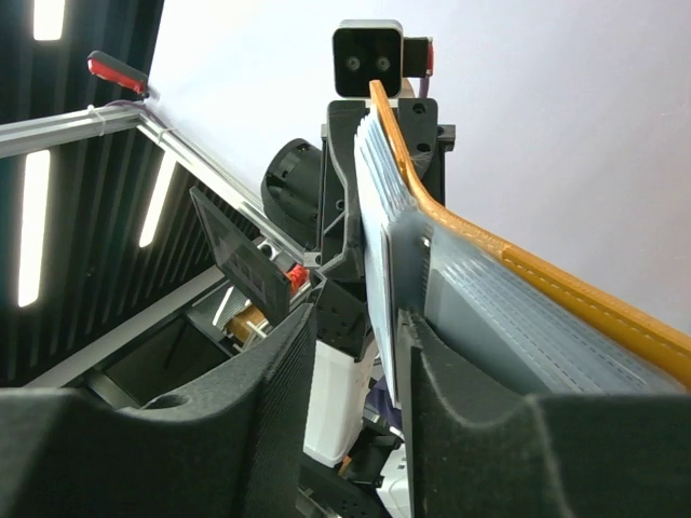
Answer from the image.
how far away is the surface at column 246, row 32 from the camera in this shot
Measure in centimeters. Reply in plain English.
69 cm, roughly.
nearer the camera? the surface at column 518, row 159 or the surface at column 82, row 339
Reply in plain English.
Closer: the surface at column 518, row 159
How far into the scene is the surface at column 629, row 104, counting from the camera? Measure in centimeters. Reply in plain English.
The depth is 50 cm.
